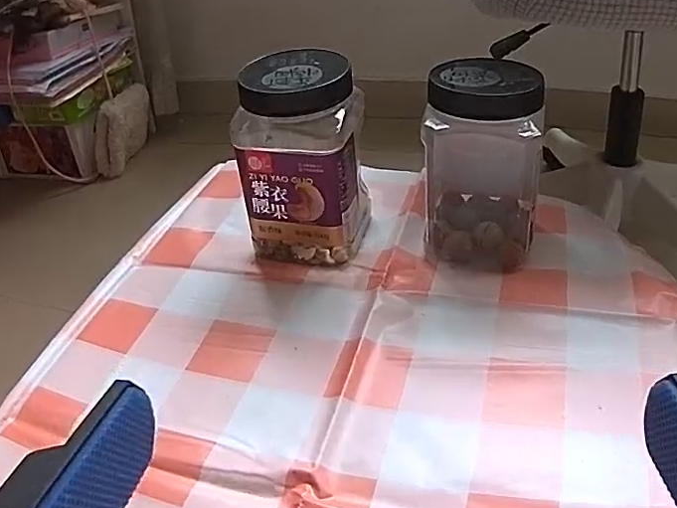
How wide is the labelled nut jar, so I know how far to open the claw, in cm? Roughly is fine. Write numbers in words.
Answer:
ten centimetres
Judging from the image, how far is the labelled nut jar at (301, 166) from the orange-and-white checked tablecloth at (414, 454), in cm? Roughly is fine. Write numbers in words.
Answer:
twenty-four centimetres
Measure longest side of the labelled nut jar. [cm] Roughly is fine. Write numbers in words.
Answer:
nineteen centimetres
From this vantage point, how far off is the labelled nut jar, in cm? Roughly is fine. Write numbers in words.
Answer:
forty-eight centimetres
